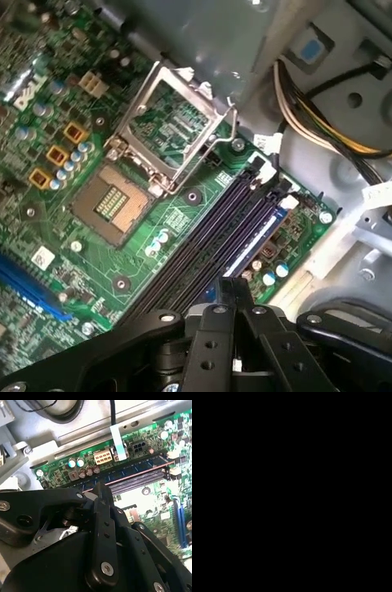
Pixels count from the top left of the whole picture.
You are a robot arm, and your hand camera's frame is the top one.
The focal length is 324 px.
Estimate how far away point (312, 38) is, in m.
0.204
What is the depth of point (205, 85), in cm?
17.0
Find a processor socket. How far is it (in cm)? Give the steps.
Pixel: (114, 201)
Opposite edges: (86, 184), (136, 224)
Apparent span = sqrt((136 - 86)^2 + (224 - 184)^2) = 64 px
Physical span ≈ 4.0 cm
Depth = focal length * physical span / apparent span = 324 * 4.0 / 64 = 20.2 cm
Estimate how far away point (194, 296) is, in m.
0.207
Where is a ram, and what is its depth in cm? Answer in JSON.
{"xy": [256, 235], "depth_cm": 19.8}
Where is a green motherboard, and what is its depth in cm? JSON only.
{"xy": [152, 225], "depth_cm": 20.9}
